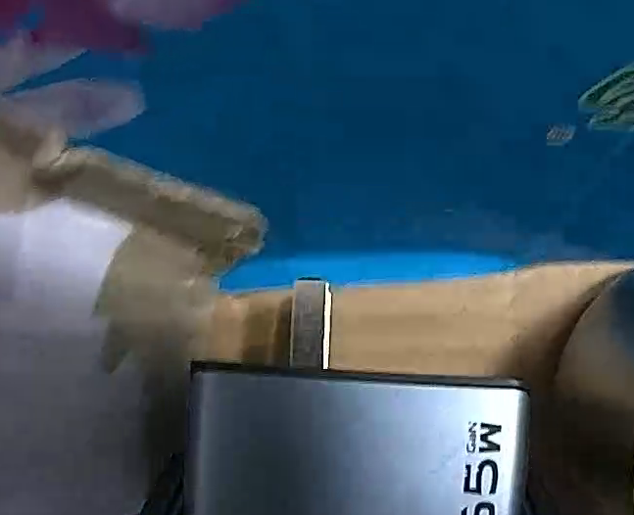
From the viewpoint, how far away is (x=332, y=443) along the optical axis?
0.290ft

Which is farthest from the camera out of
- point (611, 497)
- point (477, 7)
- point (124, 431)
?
point (124, 431)

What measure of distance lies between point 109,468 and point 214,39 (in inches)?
3.45

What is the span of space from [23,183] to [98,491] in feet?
0.212

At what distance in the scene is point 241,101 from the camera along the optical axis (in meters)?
0.085

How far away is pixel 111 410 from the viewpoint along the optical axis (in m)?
0.114

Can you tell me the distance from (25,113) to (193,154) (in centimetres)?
2.8

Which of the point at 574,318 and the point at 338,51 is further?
the point at 574,318

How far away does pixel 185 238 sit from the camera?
0.115m

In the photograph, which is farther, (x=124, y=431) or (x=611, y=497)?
(x=124, y=431)

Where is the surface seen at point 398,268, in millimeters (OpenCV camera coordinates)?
(17, 2, 124)

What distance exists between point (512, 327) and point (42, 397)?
97mm

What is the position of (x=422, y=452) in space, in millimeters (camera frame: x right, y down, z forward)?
(16, 30, 88)

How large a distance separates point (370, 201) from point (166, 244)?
4.0cm

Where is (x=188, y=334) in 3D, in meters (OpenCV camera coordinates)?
(-0.027, 0.016, 0.122)

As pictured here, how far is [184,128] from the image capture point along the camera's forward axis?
90 mm

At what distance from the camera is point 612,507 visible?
0.092m

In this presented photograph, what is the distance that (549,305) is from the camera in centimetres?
12.4

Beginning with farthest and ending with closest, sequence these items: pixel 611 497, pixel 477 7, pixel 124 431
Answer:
1. pixel 124 431
2. pixel 611 497
3. pixel 477 7

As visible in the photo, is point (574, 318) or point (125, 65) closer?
point (125, 65)

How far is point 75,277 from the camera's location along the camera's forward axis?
106mm

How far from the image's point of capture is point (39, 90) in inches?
3.11
